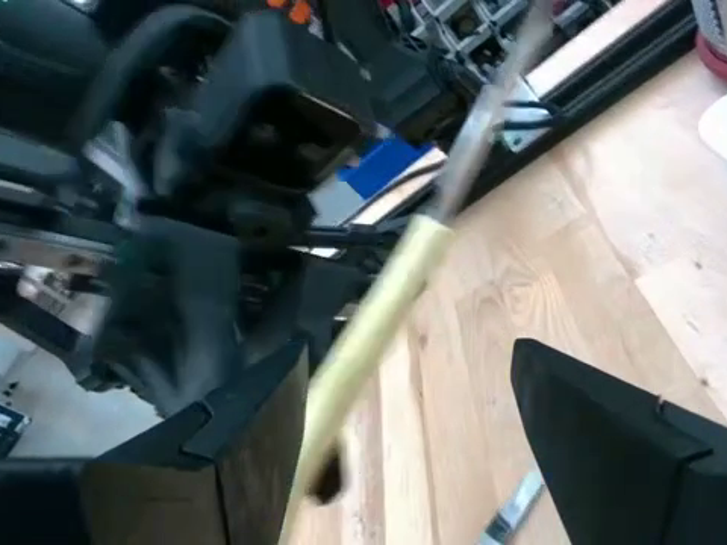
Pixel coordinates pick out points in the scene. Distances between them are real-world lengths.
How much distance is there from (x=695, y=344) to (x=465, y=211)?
11.86 inches

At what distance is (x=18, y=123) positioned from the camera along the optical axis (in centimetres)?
17.9

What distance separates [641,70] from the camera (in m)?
0.471

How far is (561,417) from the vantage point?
84mm

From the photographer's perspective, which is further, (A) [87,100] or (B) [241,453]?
(A) [87,100]

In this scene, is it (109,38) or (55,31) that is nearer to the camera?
(55,31)

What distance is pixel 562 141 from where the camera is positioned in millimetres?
512

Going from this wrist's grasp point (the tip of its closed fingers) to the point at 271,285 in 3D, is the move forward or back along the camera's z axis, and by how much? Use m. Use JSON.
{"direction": "forward", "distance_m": 0.073}

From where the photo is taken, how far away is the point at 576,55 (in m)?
0.571

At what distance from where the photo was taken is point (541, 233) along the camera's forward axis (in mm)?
447

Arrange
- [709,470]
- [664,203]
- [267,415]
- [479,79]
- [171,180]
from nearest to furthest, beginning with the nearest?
1. [709,470]
2. [267,415]
3. [171,180]
4. [664,203]
5. [479,79]

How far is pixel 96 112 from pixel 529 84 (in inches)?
21.74

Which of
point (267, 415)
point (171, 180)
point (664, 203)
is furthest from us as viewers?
point (664, 203)

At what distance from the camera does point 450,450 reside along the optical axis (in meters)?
0.372

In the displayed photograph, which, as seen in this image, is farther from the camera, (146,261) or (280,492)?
(146,261)

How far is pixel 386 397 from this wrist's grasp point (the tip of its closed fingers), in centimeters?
36.6

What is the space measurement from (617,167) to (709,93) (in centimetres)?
9.1

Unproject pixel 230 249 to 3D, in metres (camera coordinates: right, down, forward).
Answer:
(-0.041, -0.007, 0.153)

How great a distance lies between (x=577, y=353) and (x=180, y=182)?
0.959ft

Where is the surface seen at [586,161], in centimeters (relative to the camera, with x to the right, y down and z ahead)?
(21.3, -10.6, 46.5)

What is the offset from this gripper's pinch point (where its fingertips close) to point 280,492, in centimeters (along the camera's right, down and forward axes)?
(-2.4, 1.8, -2.6)

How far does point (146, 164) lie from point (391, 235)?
1.375 ft

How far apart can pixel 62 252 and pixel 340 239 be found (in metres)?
0.463

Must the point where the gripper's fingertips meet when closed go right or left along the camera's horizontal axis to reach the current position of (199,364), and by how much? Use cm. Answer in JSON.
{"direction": "left", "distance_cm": 5.8}

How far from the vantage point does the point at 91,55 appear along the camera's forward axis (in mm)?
186

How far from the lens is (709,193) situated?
35.0 centimetres

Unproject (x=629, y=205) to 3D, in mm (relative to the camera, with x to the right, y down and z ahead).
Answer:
(216, -55, 396)
